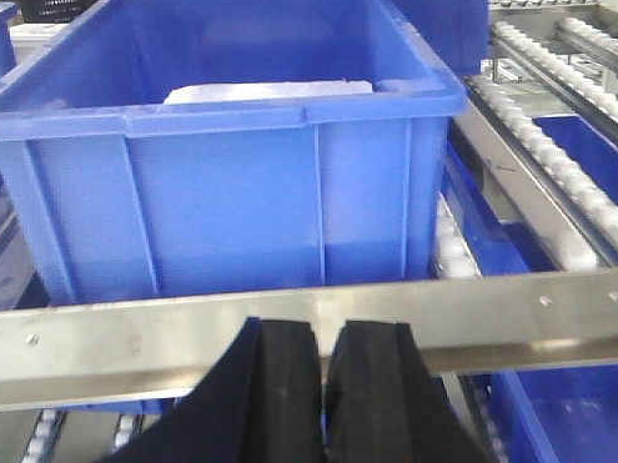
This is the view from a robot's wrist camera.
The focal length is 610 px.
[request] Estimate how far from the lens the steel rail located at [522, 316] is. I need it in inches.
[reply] 19.4 in from the camera.
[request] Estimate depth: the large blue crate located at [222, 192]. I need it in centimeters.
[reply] Looks like 45.0 cm.
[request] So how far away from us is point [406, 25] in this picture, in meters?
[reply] Estimated at 0.586 m.
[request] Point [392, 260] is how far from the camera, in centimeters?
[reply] I'd say 49.5 cm.
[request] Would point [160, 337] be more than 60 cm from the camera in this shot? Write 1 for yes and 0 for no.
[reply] 0
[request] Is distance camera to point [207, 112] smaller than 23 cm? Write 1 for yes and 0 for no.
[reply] 0
